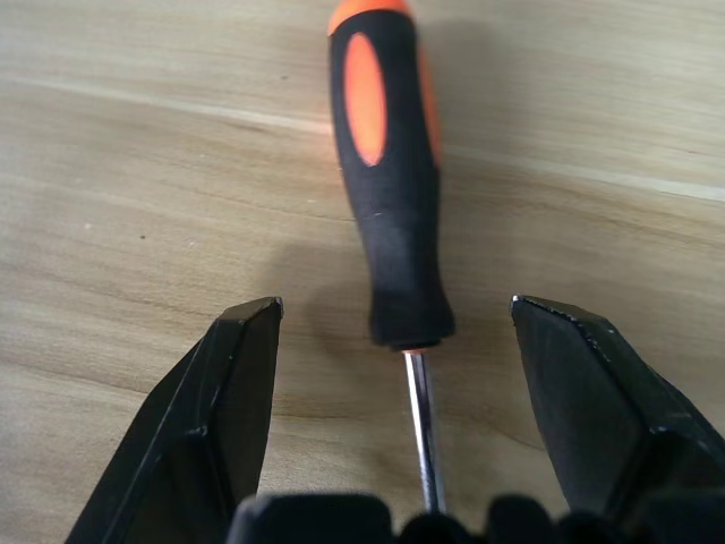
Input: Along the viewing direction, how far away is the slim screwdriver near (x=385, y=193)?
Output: 10.6 centimeters
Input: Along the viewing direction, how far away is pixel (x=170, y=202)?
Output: 12.8 centimeters
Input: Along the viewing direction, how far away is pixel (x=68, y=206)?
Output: 12.9 centimeters
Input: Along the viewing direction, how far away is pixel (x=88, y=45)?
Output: 14.2 centimeters
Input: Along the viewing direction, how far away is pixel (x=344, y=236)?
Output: 12.4 centimeters
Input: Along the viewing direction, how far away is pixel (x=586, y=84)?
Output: 13.5 centimeters
